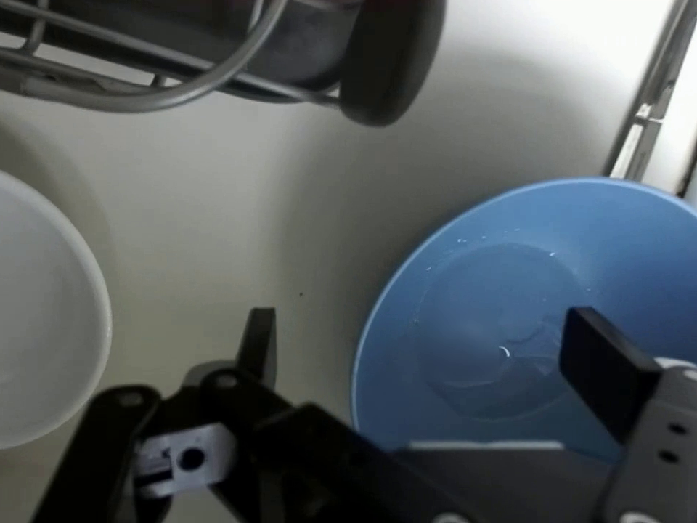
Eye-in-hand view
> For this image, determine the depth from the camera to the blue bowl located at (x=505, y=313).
0.276 meters from the camera.
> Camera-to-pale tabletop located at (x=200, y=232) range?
That's 0.255 meters.
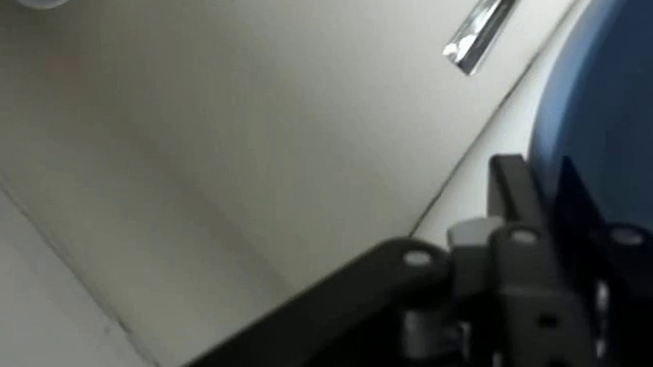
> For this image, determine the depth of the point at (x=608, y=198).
0.170 meters from the camera.
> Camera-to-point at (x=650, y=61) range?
That's 0.163 meters.
